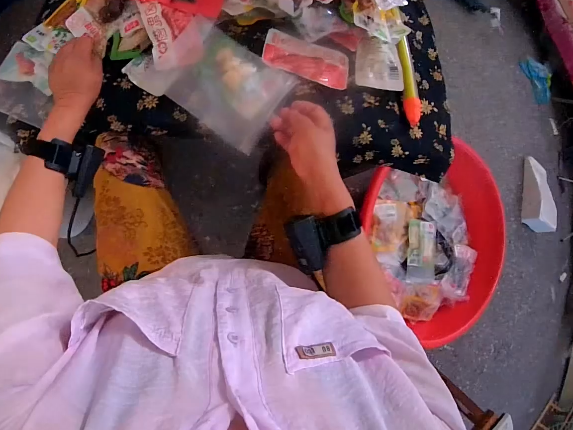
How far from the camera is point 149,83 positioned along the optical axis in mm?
376

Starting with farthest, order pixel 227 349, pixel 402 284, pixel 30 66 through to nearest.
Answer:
pixel 402 284 → pixel 30 66 → pixel 227 349

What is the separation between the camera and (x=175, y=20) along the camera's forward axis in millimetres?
366

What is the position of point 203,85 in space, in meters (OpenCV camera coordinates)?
(-0.112, -0.183, 0.392)

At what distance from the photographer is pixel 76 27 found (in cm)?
32.2

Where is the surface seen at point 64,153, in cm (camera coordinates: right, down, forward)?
(-25.0, -6.7, 27.4)

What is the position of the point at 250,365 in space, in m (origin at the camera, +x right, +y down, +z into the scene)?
(-0.023, 0.119, 0.219)

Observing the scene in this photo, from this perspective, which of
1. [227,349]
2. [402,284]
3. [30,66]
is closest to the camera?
[227,349]

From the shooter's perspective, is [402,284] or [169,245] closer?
[169,245]

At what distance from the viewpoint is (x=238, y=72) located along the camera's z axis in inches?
15.56

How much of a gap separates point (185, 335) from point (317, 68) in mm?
412

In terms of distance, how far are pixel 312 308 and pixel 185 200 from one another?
640 millimetres

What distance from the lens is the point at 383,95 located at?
461 millimetres

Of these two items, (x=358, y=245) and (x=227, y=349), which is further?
(x=358, y=245)

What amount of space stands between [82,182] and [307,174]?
0.289 metres

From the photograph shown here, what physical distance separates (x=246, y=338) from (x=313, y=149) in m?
0.235

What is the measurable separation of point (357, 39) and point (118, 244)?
1.694 feet

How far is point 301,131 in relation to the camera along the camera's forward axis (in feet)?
1.238

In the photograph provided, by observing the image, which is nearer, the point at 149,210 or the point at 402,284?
the point at 149,210

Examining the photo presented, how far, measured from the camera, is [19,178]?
234 millimetres

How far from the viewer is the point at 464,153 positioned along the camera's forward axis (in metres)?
0.912

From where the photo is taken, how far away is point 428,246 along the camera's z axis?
923 millimetres

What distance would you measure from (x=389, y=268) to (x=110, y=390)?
2.799 ft
